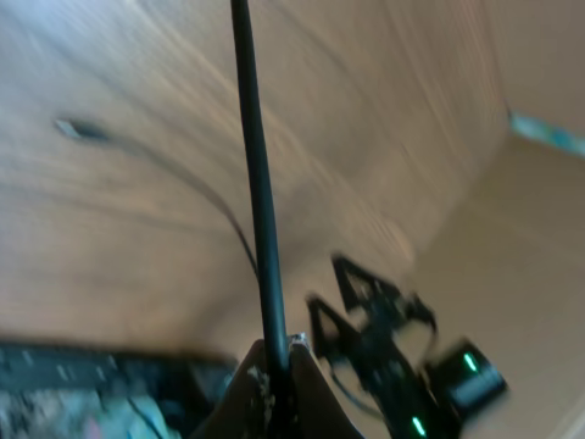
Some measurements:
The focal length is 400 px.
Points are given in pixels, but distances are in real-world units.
The segment joining the point at x=555, y=31 and the point at x=133, y=90 has a length of 65.9 cm.
Out of the point at x=555, y=31 and the point at x=188, y=26, the one further from the camera is the point at x=555, y=31.
In camera coordinates, the point at x=177, y=284 has a depth of 53.4 cm.
The point at x=538, y=418 has a depth from the camera of 77.8 cm.
The picture puts the point at x=17, y=351 at a depth of 41.2 cm.
The picture puts the point at x=572, y=194 at a depth of 87.7 cm.
